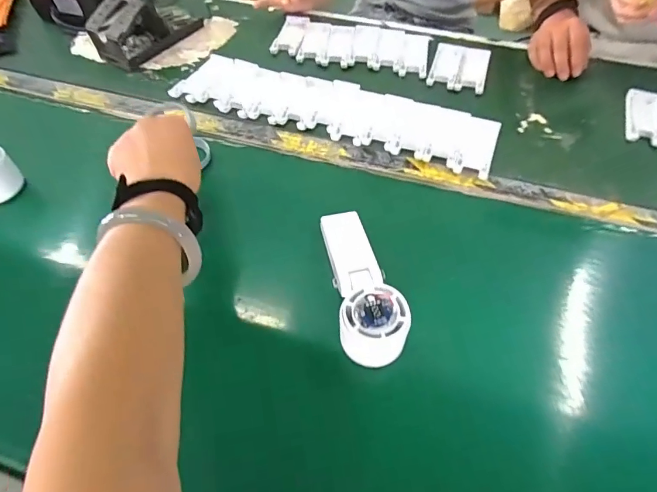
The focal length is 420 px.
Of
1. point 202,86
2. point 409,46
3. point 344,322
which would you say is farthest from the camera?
point 409,46

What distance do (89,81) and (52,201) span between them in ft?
0.671

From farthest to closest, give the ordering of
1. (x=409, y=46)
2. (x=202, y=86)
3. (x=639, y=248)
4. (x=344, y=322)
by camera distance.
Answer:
(x=409, y=46) → (x=202, y=86) → (x=639, y=248) → (x=344, y=322)

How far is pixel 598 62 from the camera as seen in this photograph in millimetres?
646

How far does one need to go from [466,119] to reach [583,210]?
17.9 centimetres

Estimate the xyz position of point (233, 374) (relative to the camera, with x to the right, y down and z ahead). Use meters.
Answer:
(-0.101, 0.135, 0.446)

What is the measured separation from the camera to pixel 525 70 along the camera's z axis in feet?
2.066

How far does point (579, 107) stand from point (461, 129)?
18.6 centimetres

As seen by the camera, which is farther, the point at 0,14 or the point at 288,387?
the point at 0,14

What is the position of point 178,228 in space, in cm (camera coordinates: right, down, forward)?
(-10.6, -1.2, 29.9)

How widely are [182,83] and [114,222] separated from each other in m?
0.364

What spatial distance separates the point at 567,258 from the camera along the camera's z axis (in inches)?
20.35

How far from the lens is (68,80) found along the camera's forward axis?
0.614 metres

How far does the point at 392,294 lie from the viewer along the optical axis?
1.176 ft

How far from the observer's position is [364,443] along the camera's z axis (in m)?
0.492

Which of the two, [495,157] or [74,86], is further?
[74,86]

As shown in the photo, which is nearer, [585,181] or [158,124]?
[158,124]

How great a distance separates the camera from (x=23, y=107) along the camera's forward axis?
22.38 inches

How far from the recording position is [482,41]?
68.0 cm

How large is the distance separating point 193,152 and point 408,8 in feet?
2.316

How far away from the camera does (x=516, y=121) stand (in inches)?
22.17

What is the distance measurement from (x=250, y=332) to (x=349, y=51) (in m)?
0.443

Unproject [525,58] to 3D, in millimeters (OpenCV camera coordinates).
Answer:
(298, -284, 640)
